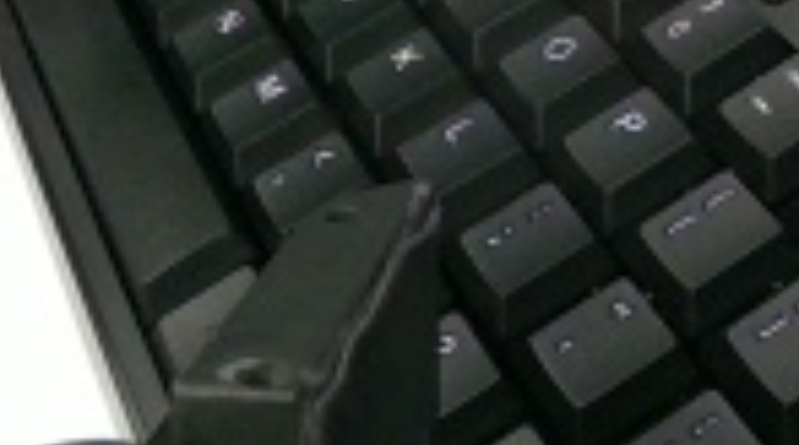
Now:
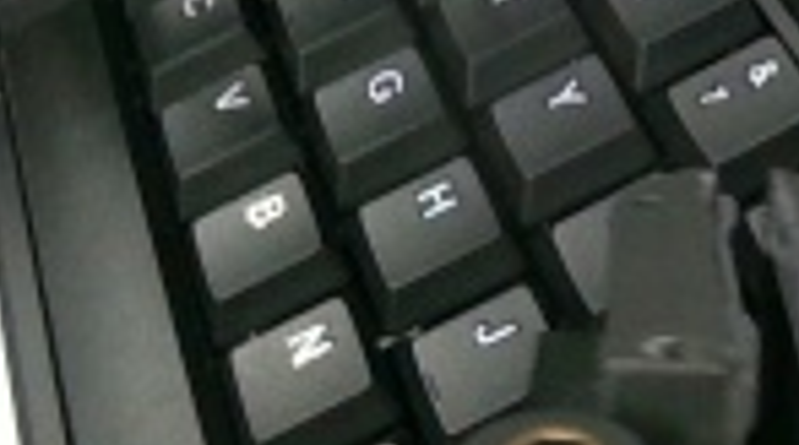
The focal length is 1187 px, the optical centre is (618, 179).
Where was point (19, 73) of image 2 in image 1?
out of view
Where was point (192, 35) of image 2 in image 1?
out of view
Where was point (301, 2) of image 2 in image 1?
out of view
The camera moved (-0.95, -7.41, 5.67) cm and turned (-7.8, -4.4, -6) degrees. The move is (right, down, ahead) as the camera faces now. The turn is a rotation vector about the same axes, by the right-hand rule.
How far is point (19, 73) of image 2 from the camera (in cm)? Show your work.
Same point in image 1: out of view, so can't triangulate
Depth ≈ 16.4 cm
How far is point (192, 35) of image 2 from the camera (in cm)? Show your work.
Same point in image 1: out of view, so can't triangulate
Depth ≈ 15.9 cm
